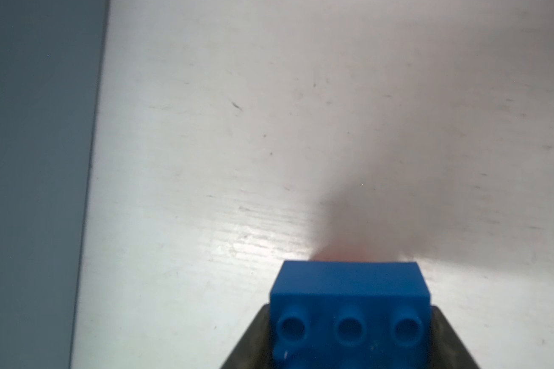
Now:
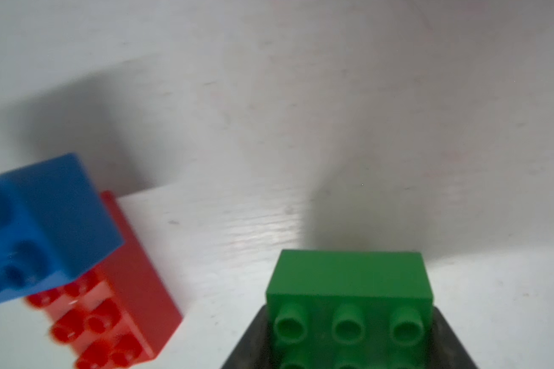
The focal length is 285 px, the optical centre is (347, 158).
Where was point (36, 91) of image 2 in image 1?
[396, 184]
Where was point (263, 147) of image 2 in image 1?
[551, 290]
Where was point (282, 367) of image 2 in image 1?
on the gripper
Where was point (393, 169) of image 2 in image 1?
out of view
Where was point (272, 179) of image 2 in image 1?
[543, 316]
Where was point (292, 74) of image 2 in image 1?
out of view
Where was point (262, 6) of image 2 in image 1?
out of view
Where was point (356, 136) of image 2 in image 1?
out of view
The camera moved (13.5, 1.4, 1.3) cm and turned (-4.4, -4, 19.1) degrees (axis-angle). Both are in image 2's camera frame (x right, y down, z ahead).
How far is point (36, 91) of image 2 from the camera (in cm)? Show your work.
In image 1: (396, 184)
Lens distortion: small
Corrected for the turn = (396, 184) rotated by (4.4, 4, -19.1) degrees = (419, 142)
Parallax in x = 419 − 36 = 383 px
Pixels from centre = 419 − 347 = 72 px
Depth = (focal length × move right − pixels from centre × move ahead) / parallax = (285 × 13.5 − 72 × 1.3) / 383 = (3847.5 − 93.6) / 383 = 3753.9 / 383 = 9.8 cm
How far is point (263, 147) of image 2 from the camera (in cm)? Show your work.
In image 1: (551, 290)
Lens distortion: small, but non-square pixels can throw off triangulation
Depth by eye ≈ 10.2 cm
